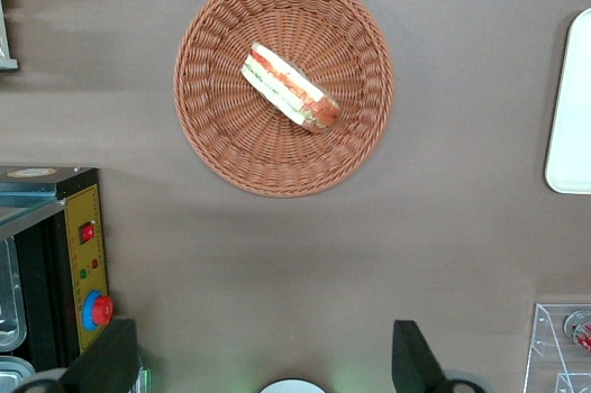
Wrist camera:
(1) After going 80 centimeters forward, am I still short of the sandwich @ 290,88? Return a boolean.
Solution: False
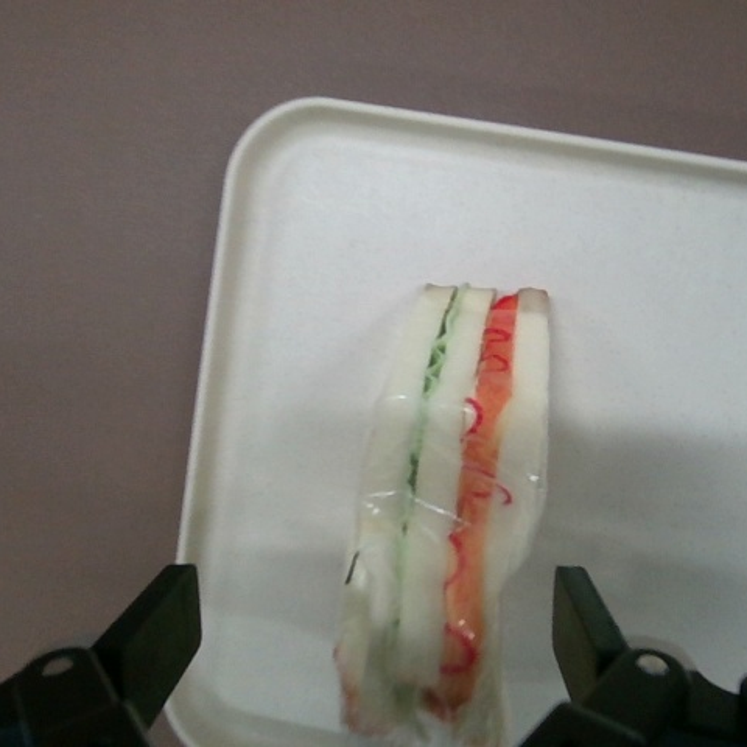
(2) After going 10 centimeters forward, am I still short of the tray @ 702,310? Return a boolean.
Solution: False
